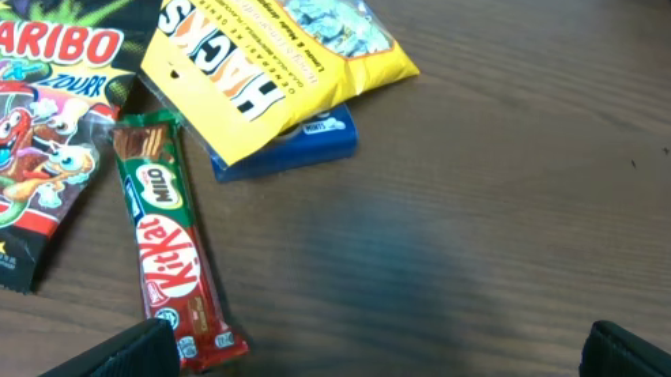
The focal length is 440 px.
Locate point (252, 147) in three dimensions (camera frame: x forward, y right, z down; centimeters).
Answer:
(20.4, -3.7, -1.8)

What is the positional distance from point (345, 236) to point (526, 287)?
10.0cm

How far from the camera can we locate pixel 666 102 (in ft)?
1.102

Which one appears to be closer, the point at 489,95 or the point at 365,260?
the point at 365,260

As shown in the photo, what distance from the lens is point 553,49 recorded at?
0.354 m

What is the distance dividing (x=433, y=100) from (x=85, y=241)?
0.716 feet

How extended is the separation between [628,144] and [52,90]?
35.7 cm

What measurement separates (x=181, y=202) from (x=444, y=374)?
143 mm

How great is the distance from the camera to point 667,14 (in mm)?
420

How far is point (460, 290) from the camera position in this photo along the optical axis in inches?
8.72

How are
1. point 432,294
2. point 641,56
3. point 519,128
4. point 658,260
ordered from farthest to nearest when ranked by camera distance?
1. point 641,56
2. point 519,128
3. point 658,260
4. point 432,294

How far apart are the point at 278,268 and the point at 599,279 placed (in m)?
0.177

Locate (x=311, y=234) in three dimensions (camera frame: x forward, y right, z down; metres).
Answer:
(0.229, -0.012, 0.024)

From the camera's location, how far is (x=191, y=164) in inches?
9.60

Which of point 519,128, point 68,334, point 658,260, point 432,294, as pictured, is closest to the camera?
point 68,334

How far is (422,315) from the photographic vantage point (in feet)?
0.695

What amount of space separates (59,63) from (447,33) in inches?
10.23

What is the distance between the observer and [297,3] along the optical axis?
259mm

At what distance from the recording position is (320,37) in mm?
246

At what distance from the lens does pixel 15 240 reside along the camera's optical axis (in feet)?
0.634

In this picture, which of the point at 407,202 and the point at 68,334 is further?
the point at 407,202

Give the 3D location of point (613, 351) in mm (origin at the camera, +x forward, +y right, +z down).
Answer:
(79, 52, 31)

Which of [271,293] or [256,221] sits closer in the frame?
[271,293]
